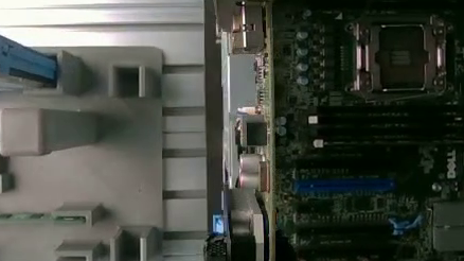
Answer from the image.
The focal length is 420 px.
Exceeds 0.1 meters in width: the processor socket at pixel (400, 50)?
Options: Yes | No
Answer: No
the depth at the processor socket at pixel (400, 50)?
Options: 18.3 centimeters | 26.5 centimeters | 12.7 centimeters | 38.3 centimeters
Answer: 38.3 centimeters
